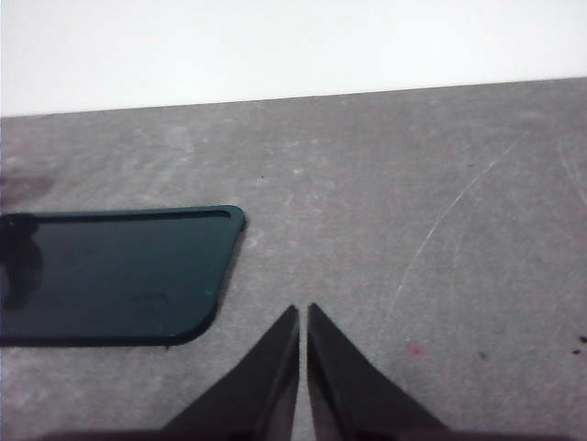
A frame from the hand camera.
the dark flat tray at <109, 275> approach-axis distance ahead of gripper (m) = 0.19
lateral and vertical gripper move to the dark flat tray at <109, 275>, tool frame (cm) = 15 left and 9 down
